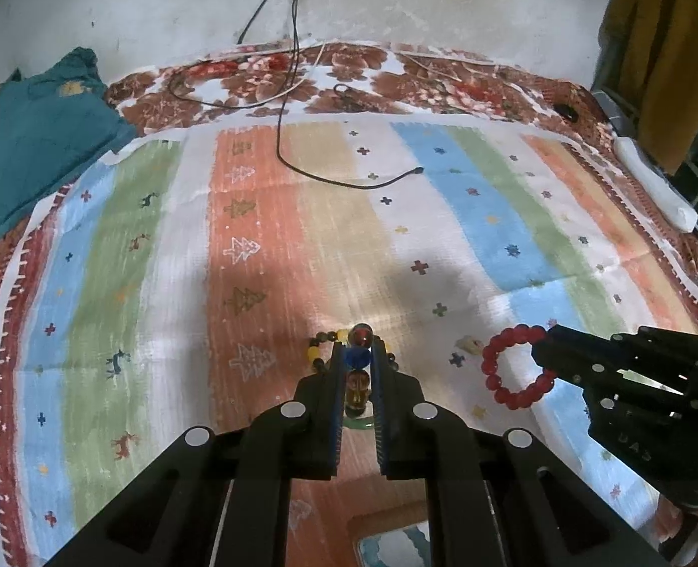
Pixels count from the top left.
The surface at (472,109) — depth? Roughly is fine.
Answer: Approx. 63 centimetres.
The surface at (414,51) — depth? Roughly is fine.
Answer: Approx. 68 centimetres.
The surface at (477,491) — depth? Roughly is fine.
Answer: Approx. 5 centimetres.
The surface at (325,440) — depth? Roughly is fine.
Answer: Approx. 7 centimetres.
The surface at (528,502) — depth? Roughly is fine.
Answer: Approx. 4 centimetres.
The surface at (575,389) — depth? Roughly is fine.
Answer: Approx. 26 centimetres.
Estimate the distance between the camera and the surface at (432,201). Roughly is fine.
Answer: Approx. 40 centimetres.
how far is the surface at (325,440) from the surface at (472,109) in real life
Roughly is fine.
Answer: Approx. 79 centimetres.
